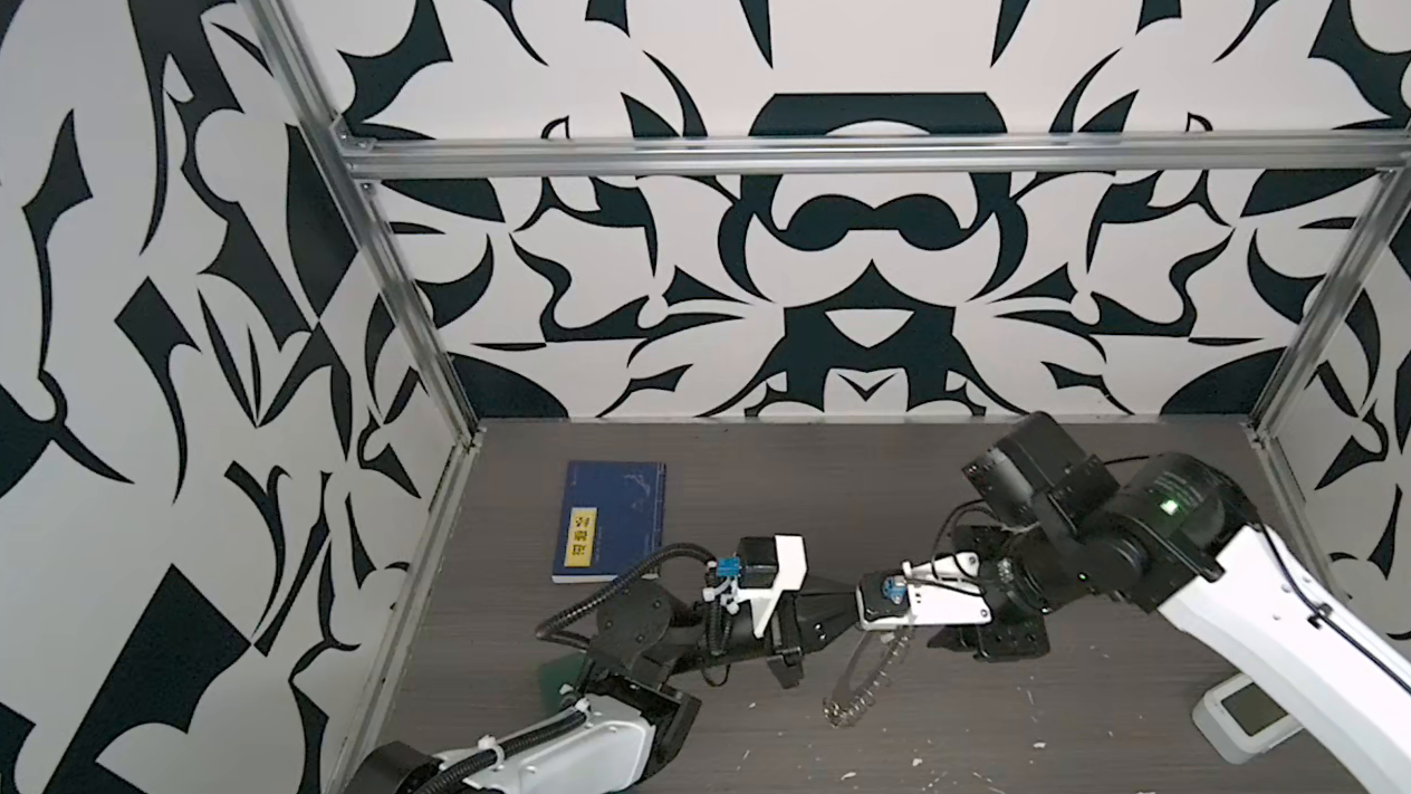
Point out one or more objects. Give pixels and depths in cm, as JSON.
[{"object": "blue booklet", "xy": [612, 519], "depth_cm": 110.3}]
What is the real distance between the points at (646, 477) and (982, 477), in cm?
69.2
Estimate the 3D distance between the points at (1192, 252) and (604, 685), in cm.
88.2
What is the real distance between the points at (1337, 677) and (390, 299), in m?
1.098
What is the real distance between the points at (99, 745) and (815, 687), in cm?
54.9
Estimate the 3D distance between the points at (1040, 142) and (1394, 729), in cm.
75.6
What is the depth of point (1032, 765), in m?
0.913
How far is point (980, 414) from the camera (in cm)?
127.9
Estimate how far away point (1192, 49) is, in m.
0.885
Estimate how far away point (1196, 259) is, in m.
1.079
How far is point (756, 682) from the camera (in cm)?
96.4
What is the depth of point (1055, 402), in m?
1.245
